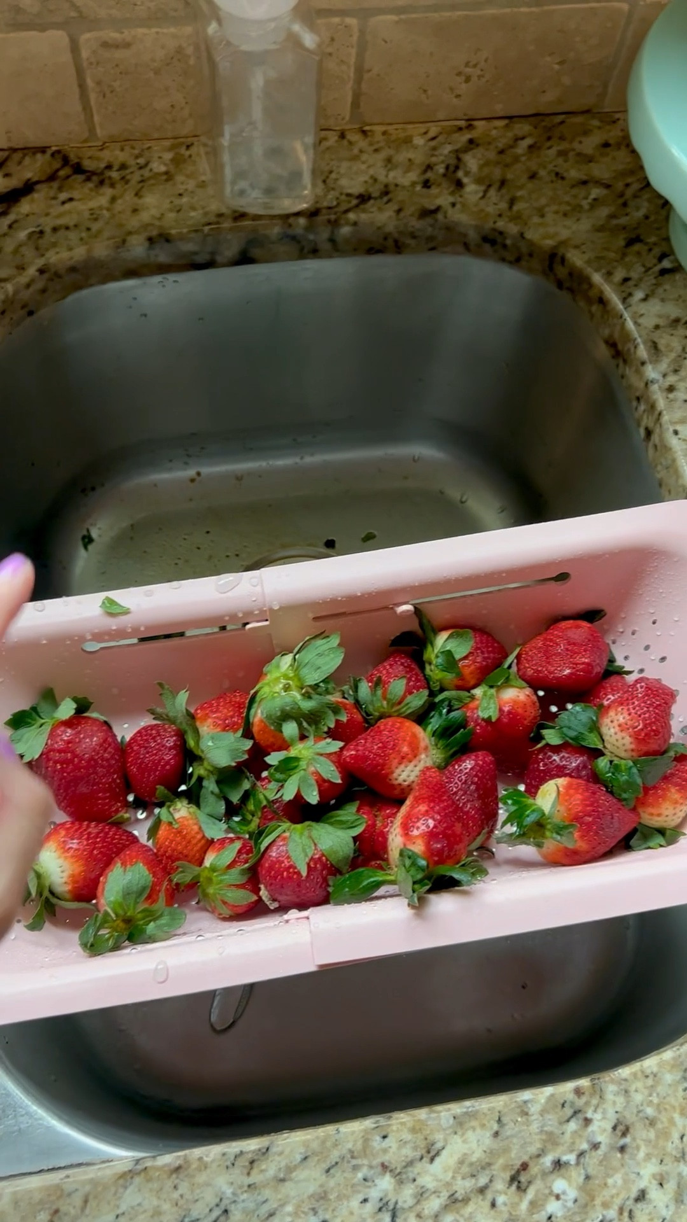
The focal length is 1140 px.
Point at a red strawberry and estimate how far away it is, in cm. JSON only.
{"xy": [566, 821], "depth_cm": 45.1}
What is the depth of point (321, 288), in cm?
61.5
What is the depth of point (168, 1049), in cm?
53.6
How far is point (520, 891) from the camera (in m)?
0.429
